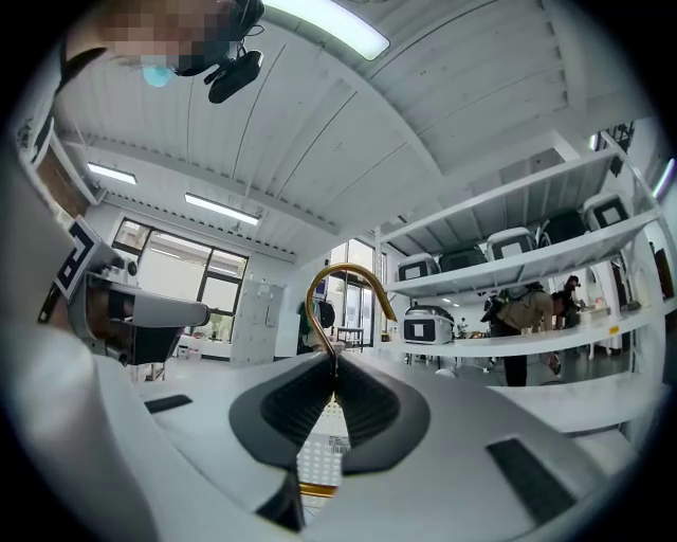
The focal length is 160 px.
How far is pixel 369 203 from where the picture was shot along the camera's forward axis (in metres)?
2.258

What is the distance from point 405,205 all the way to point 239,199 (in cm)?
245.7

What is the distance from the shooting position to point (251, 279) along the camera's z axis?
313.1cm

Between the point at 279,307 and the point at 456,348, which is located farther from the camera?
the point at 279,307

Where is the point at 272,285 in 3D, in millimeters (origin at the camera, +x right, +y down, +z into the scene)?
(-1426, 326, 3323)

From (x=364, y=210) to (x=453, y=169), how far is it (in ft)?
4.455

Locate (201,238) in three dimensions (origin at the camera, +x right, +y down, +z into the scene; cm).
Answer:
(-309.1, -71.7, 294.1)

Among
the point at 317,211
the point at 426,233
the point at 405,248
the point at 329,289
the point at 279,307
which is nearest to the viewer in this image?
the point at 426,233

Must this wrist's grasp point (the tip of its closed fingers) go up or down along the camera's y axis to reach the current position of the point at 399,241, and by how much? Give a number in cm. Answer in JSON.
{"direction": "up", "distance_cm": 30.2}

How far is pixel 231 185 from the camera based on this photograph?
1.780 metres

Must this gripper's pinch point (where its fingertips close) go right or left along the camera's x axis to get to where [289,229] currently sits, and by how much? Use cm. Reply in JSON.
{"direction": "left", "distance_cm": 94.1}

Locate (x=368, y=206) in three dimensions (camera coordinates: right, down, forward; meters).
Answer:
(0.469, -0.968, 2.320)

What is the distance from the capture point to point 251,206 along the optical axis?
237.3 centimetres

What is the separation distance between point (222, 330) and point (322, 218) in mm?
3153

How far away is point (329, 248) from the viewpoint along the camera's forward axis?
3.076 m

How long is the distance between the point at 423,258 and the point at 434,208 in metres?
4.463

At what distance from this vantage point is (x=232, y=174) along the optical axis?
67.46 inches

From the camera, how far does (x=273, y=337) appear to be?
3.032 meters

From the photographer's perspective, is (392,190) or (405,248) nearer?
(405,248)

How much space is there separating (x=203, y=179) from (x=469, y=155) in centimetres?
317.9

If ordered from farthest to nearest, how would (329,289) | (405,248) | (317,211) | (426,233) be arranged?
(329,289) > (317,211) > (405,248) > (426,233)

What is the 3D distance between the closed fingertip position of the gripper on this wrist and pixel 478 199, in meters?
1.176

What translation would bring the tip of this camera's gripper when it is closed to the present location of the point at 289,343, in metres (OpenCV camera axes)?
(-1.004, 1.470, 2.973)

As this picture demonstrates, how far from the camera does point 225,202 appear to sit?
2243 millimetres

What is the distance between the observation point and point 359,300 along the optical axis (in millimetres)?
5129

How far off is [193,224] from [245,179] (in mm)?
2011

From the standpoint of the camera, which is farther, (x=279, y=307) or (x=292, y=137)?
(x=279, y=307)
